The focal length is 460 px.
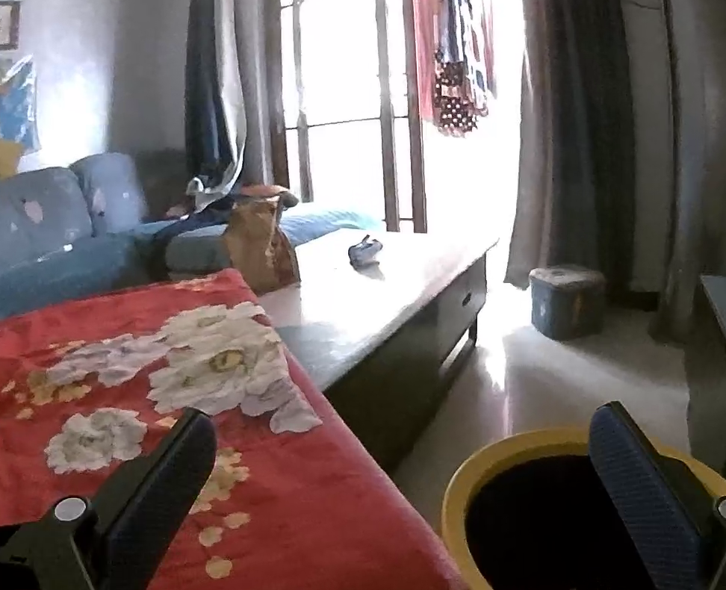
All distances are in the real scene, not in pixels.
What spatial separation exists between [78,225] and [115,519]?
9.705 ft

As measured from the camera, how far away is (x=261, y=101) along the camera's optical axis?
271.9 centimetres

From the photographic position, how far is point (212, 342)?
20.17 inches

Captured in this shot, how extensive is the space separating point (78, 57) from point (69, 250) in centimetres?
157.4

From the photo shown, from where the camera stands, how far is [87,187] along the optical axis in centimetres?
249.8

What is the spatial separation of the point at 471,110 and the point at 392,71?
25.87 inches

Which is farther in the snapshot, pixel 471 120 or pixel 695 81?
pixel 471 120

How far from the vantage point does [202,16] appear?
8.199 feet

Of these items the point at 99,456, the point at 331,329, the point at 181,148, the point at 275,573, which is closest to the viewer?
the point at 275,573

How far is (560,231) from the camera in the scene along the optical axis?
188.6 cm

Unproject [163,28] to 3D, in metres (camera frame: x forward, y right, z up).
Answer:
(2.928, -1.606, 2.061)

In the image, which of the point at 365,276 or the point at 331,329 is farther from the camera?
the point at 365,276

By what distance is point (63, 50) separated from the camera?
237.1cm

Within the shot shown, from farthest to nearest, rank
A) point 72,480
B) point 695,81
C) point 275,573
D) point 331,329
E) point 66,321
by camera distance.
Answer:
point 695,81 → point 331,329 → point 66,321 → point 72,480 → point 275,573

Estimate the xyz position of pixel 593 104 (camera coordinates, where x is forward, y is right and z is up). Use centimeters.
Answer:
(163.5, 95.1, 80.2)

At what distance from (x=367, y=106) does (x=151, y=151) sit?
1.70 metres

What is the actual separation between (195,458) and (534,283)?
6.103ft

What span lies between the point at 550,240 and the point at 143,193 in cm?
252.4

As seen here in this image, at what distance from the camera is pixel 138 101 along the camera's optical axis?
297.7 centimetres

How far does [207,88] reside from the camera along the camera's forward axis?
256.9cm

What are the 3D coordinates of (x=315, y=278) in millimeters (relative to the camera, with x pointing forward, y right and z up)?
(1295, -134, 45)

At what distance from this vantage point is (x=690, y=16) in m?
1.11

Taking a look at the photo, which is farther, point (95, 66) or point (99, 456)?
point (95, 66)
